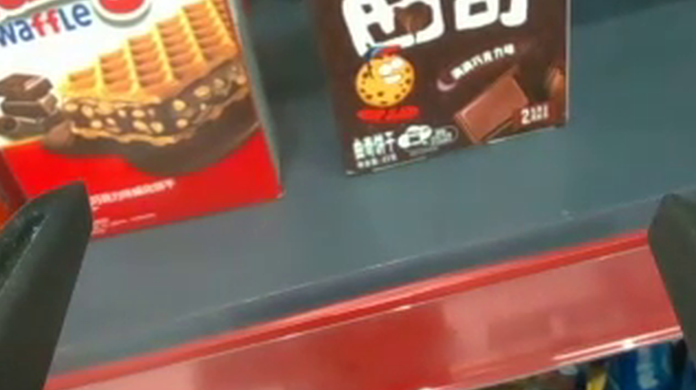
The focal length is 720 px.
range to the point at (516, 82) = 26.9 cm
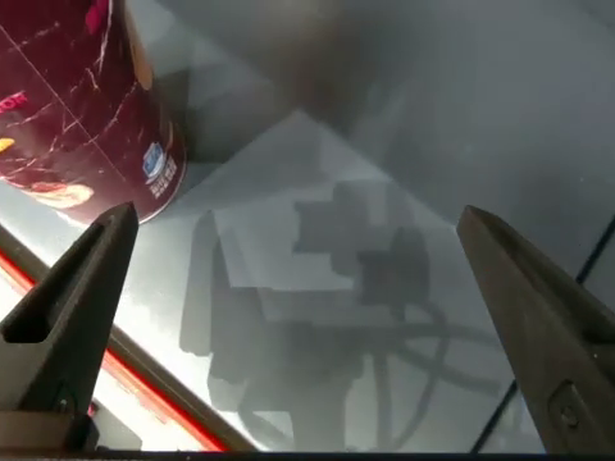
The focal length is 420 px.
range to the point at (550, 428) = 8.7 cm
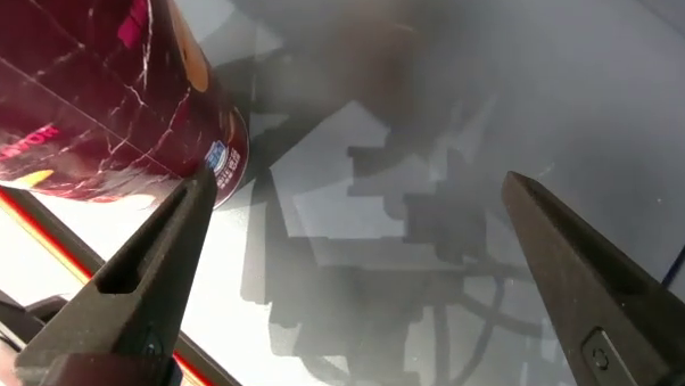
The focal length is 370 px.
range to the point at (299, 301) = 17.6 cm
